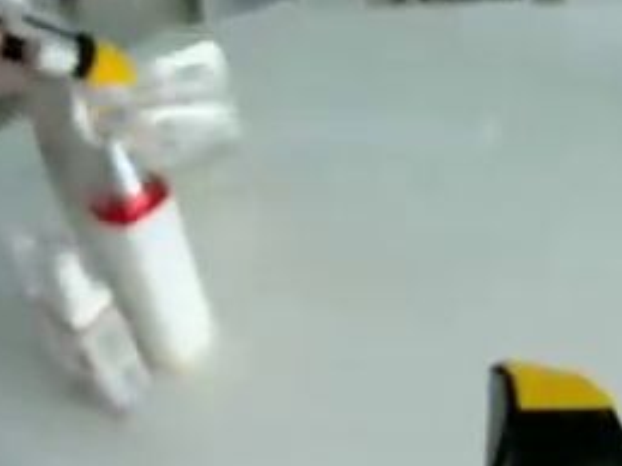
Prompt: Which has more distance from the camera: pixel 551,243 or pixel 49,435? Answer in JSON.
Response: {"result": "pixel 551,243"}

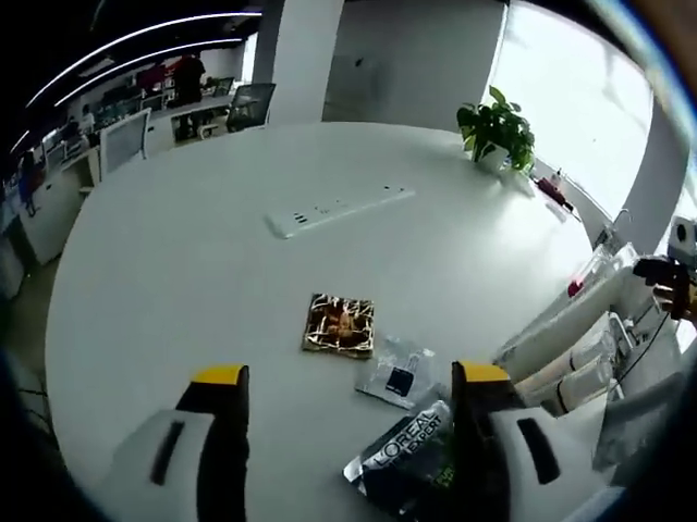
Prompt: Which has more distance from the camera: pixel 468,136 or pixel 174,216? Answer in JSON.
Response: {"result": "pixel 468,136"}

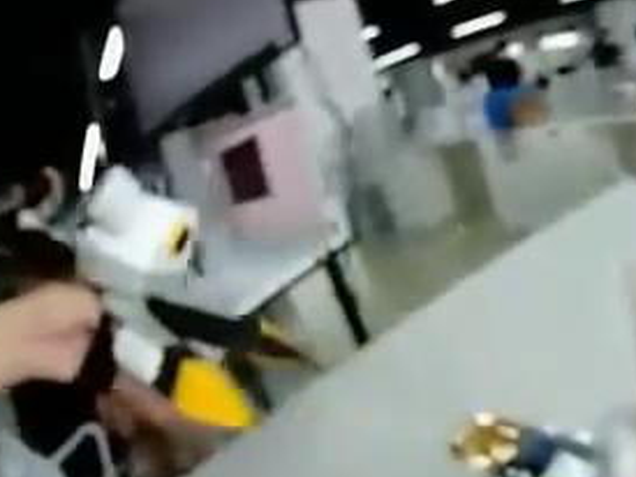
Prompt: Which has more distance from the camera: pixel 577,1 or pixel 329,420? Answer in JSON.
Response: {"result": "pixel 577,1"}

